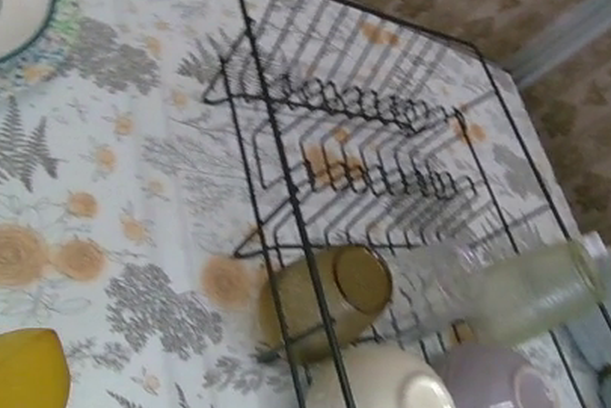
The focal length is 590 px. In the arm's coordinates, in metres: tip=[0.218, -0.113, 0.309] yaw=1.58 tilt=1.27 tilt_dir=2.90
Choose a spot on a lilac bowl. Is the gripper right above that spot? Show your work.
Lilac bowl: at (503, 398)
Going straight down, the gripper lands: below the image
Error right in the image ≈ 0.315 m
Error up in the image ≈ 0.110 m
Image right, in the arm's axes = (cos(yaw), sin(yaw)) = (cos(1.58), sin(1.58)) = (-0.009, 1.000)
Image up, in the arm's axes = (-sin(yaw), cos(yaw)) = (-1.000, -0.009)
Move = error right × image right + error up × image up = 0.315 × (-0.009, 1.000) + 0.110 × (-1.000, -0.009) = (-0.113, 0.314) m
Target = tip + move = (0.218, -0.113) + (-0.113, 0.314) = (0.105, 0.201) m
Length of the move = √((-0.113)² + 0.314²) = 0.334 m
Lined up (within 0.02 m)? 0.334 ≥ 0.02, so no
